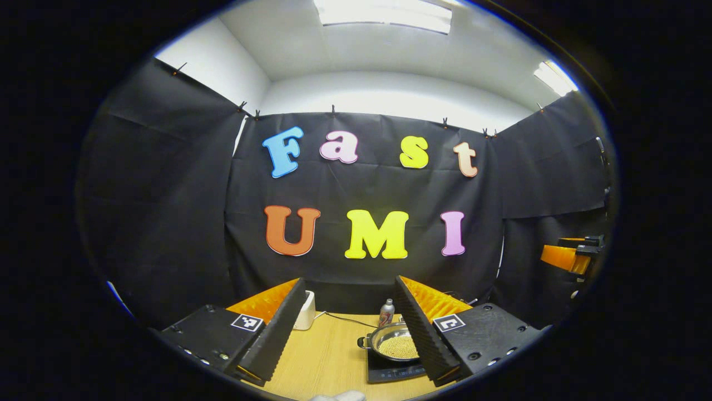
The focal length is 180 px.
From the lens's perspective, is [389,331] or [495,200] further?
[495,200]

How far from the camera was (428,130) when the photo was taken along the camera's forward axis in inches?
41.95

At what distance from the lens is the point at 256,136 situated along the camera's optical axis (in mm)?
1004

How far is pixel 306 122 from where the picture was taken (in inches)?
41.57

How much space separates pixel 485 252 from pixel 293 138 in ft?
4.920

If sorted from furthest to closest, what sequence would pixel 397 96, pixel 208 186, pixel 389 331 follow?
pixel 397 96, pixel 208 186, pixel 389 331

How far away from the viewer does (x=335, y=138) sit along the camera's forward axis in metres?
1.023

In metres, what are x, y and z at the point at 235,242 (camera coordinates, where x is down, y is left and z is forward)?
(0.246, 0.674, 0.819)

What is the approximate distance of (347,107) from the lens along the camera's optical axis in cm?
117.2

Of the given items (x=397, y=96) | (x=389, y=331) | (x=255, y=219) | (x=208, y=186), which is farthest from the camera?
(x=397, y=96)

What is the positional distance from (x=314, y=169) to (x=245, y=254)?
26.79 inches

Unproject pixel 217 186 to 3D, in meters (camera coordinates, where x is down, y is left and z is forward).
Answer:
(-0.106, 0.746, 0.748)

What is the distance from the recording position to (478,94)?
1.295 meters

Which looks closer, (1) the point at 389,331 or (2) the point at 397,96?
(1) the point at 389,331

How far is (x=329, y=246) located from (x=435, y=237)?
599mm

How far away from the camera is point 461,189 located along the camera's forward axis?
39.25 inches

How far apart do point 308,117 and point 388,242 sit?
1.044 m

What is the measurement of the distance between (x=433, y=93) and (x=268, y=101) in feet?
5.039

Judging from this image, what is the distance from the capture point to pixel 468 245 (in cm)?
92.9

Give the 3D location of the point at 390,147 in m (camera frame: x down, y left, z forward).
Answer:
(-0.390, -0.214, 1.025)

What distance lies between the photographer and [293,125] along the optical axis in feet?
3.440

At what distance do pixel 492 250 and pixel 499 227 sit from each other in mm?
185

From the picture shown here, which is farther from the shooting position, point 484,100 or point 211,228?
point 484,100
